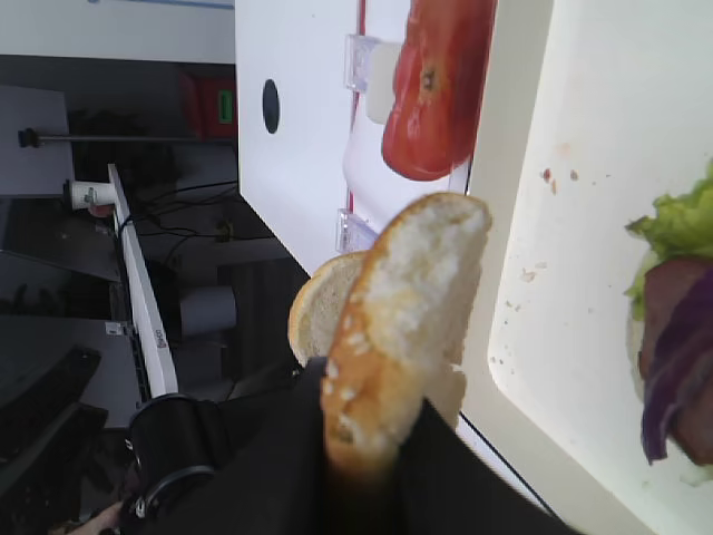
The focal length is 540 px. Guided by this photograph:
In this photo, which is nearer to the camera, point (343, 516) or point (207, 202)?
point (343, 516)

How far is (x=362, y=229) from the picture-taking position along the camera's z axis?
16.76 inches

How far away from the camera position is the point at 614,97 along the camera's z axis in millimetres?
215

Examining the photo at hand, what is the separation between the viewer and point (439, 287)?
90 mm

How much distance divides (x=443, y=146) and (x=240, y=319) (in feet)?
10.710

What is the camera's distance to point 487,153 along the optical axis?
10.11 inches

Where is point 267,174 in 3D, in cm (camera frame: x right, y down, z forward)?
(-10.8, -9.0, 64.3)

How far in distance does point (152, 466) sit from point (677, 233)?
0.388m

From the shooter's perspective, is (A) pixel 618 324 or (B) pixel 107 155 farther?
(B) pixel 107 155

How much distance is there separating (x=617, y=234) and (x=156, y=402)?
0.391 m

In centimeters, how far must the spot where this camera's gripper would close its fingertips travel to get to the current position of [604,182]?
15.6

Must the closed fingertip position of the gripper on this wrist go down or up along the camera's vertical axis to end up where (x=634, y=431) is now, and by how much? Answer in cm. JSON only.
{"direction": "down", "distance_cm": 4.1}

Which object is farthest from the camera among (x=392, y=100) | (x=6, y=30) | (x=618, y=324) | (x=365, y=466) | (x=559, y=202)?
(x=6, y=30)

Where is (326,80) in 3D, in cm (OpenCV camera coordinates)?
(-2.8, -14.3, 46.1)

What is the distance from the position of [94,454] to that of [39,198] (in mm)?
1814

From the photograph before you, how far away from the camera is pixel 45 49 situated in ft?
3.851

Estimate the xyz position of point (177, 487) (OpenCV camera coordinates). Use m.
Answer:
(-0.132, 0.172, 0.398)

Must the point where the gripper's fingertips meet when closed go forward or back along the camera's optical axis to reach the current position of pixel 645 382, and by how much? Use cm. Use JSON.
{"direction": "forward", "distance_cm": 6.0}

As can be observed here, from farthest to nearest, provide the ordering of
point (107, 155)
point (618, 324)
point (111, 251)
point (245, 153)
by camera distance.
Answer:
point (107, 155)
point (111, 251)
point (245, 153)
point (618, 324)

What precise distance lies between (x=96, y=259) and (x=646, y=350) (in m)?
1.325

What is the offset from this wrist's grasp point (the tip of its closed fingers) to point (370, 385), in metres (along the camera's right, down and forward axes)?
(0.002, -0.013, -0.039)

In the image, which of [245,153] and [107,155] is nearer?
[245,153]

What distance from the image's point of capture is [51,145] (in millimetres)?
1918

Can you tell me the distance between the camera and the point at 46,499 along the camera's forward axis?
1.131ft

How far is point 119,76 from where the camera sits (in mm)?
2743

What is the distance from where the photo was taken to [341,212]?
449 mm

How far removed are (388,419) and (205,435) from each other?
0.399m
